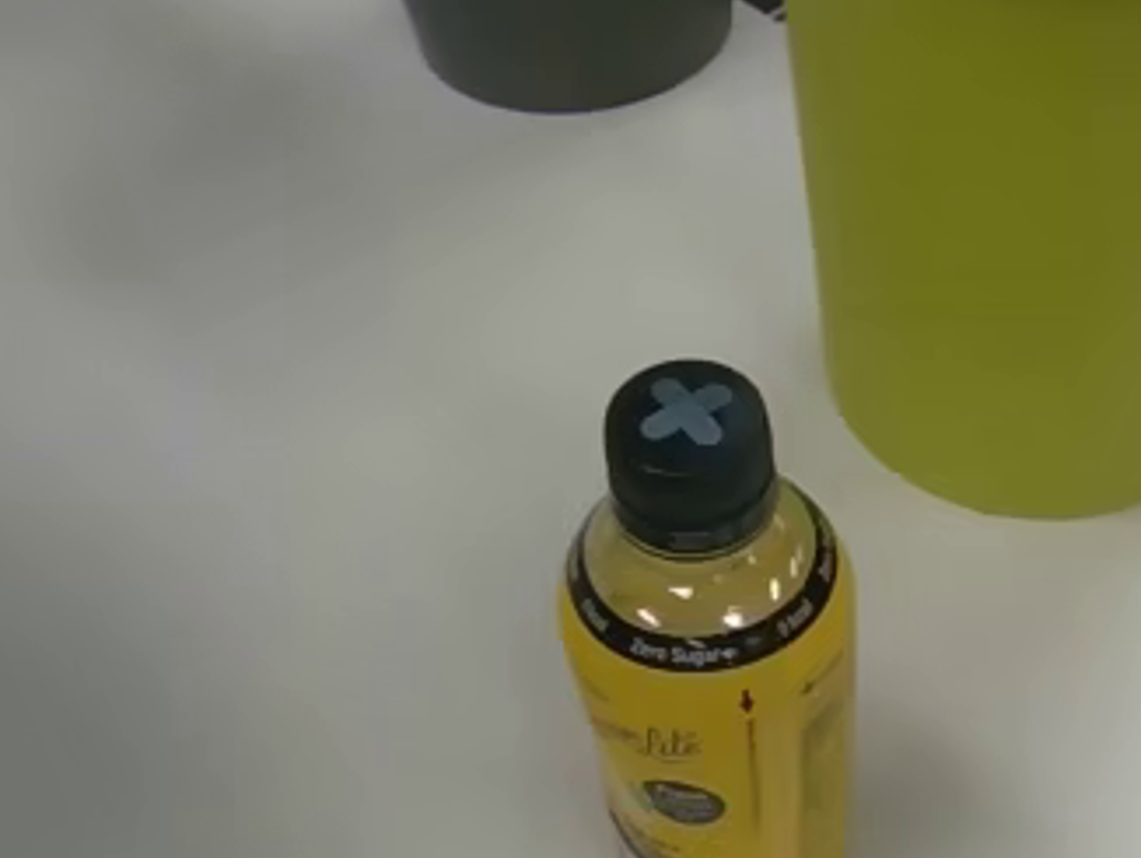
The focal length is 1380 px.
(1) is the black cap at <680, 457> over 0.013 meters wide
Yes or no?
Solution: Yes
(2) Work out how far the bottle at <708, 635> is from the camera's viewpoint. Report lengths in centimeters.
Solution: 26.3 centimeters
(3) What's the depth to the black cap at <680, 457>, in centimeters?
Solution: 24.0 centimeters
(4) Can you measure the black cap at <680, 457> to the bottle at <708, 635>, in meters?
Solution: 0.039 meters
